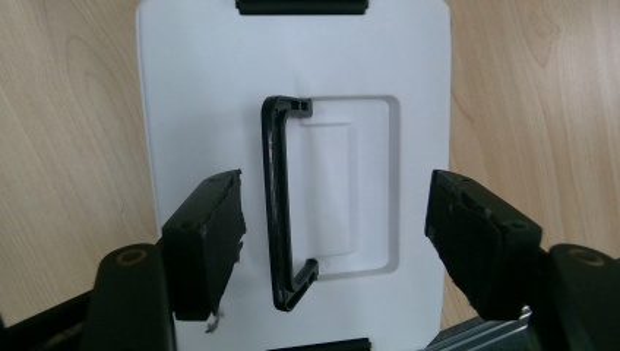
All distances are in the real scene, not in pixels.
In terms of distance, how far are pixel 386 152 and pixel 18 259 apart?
0.778 ft

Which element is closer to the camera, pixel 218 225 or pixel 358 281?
pixel 218 225

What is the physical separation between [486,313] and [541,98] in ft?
0.70

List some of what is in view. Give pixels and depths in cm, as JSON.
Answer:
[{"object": "handle", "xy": [275, 212], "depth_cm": 14.7}]

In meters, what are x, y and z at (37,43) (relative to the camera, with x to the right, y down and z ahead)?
(-0.154, -0.075, 0.179)

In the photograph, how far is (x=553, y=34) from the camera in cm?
21.8

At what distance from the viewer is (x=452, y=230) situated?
8.8cm

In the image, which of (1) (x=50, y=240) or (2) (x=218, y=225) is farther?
(1) (x=50, y=240)

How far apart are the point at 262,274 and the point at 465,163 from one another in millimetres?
159

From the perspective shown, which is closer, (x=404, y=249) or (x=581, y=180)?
(x=404, y=249)

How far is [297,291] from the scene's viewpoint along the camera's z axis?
0.17 metres

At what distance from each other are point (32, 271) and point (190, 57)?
16.9 cm

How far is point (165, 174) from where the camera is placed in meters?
0.17

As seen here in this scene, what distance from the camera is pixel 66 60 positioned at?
182 millimetres

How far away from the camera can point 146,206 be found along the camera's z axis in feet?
0.66

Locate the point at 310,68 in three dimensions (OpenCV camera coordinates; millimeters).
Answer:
(1, -59, 174)

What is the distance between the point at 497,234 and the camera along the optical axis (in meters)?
0.07

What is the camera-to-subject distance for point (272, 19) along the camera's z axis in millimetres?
167
